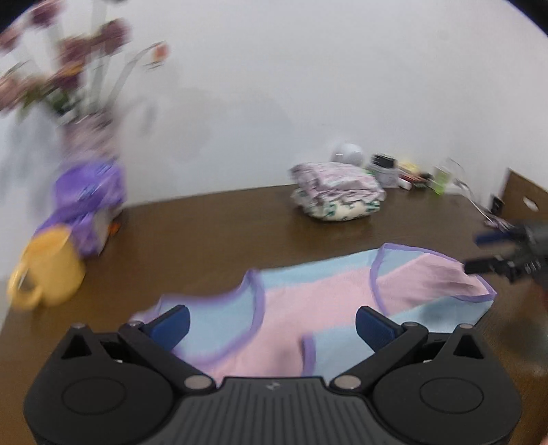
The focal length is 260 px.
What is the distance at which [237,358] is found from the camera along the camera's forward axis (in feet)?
0.77

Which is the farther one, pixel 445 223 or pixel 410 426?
pixel 445 223

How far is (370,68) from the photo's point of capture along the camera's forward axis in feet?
1.98

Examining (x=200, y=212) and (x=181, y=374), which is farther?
(x=200, y=212)

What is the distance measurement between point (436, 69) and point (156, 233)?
1108 millimetres

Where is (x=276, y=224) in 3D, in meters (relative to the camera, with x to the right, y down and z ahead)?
(0.006, -0.044, 0.492)

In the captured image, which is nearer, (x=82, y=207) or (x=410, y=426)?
(x=410, y=426)

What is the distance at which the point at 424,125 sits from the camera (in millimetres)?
775

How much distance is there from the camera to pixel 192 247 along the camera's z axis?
16.19 inches

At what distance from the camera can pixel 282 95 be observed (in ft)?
1.90

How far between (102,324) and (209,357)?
0.495 feet

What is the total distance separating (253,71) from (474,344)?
66.5 centimetres

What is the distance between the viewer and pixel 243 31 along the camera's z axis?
45.1cm

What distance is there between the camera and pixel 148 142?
1.705 ft

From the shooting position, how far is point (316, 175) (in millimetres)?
472

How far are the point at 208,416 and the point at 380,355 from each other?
0.06 m

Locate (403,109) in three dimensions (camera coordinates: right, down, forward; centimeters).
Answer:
(45.3, -48.4, 71.2)

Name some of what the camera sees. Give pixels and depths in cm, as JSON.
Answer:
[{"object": "brown table", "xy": [223, 233], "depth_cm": 45.4}]
